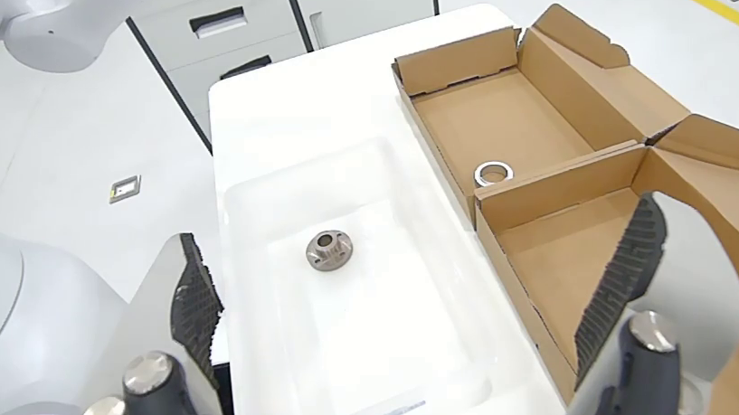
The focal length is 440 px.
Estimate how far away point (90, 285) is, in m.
0.45
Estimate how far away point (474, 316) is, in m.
0.45
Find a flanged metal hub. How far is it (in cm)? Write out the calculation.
Location: (329, 251)
Edge pixels: (306, 258), (351, 243)
Apparent size = √((351 − 306)² + (258 − 243)²) = 47 px
Actual size ≈ 5.4 cm
Depth = focal length × actual size ÷ apparent size = 440 × 5.4 ÷ 47 = 50.6 cm
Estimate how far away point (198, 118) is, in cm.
117.0
